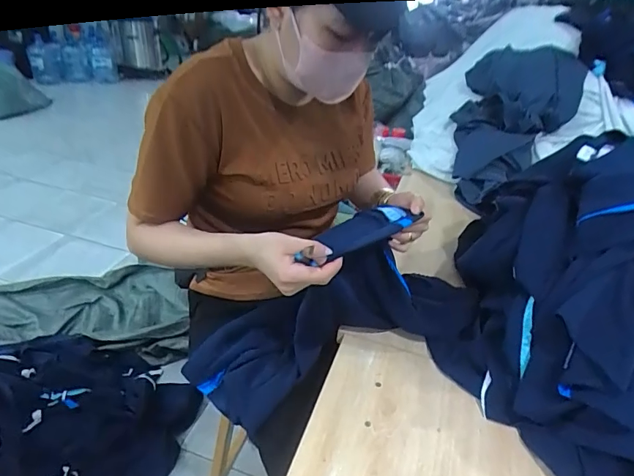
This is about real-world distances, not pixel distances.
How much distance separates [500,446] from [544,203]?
0.35m

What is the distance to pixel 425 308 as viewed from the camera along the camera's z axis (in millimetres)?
691

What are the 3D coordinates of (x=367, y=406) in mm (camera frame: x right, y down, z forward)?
(68, 224, 579)

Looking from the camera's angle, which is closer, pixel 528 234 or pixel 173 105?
pixel 173 105

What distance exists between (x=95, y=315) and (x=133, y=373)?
1.267 feet

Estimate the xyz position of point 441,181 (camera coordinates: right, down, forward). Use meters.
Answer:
(0.327, -0.147, 1.149)

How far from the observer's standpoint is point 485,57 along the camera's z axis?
128.1 centimetres

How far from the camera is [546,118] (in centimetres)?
113.3

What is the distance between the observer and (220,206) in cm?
68.4

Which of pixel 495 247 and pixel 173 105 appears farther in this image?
pixel 495 247

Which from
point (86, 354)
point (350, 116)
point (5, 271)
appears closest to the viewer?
point (350, 116)

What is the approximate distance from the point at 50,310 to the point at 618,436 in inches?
69.05

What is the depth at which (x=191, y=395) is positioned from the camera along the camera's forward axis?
4.586 ft

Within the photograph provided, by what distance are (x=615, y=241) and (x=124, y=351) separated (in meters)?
1.45

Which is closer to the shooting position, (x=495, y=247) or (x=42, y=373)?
(x=495, y=247)

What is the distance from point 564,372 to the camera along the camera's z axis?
52.7 cm

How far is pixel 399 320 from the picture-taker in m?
0.69

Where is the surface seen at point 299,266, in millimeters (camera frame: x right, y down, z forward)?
(-20, 33, 494)

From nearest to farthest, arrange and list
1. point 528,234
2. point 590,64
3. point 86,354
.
1. point 528,234
2. point 590,64
3. point 86,354

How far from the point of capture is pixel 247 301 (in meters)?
0.76

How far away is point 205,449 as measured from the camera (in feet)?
4.36

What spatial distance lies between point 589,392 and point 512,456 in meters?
0.12

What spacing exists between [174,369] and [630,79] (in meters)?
1.64
